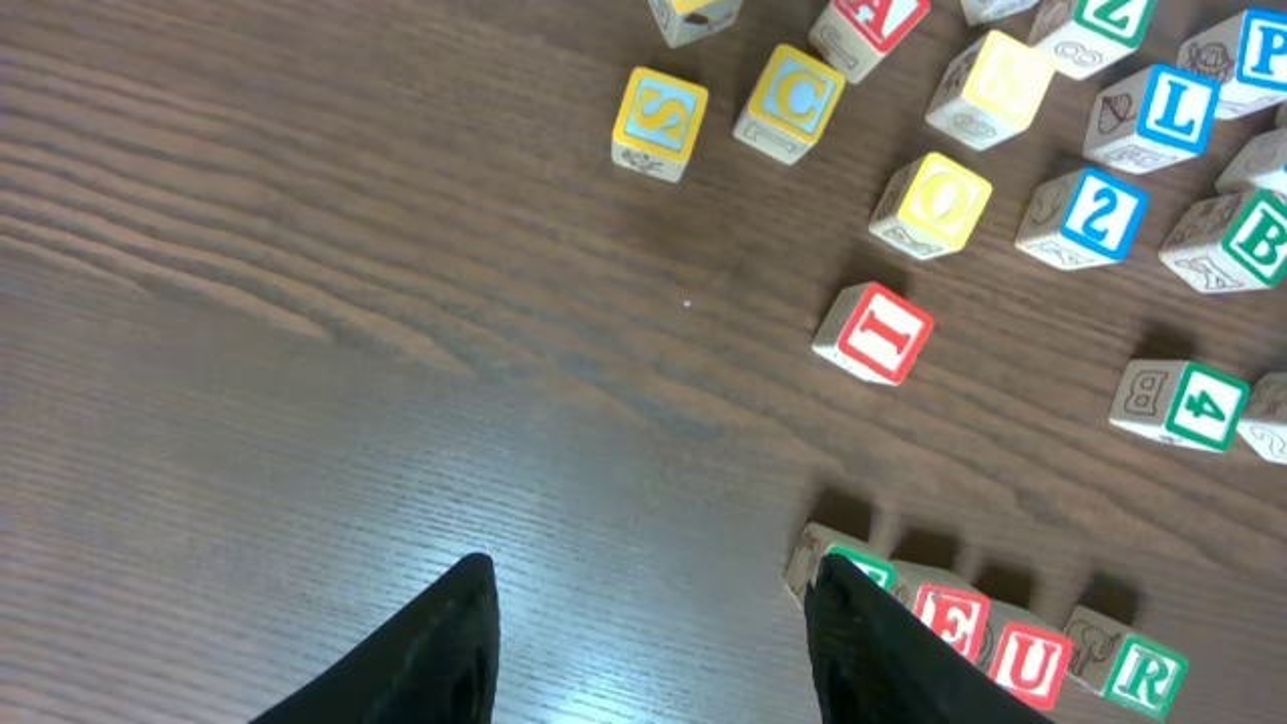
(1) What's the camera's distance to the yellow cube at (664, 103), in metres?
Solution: 0.243
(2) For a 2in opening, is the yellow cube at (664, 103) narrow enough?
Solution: Yep
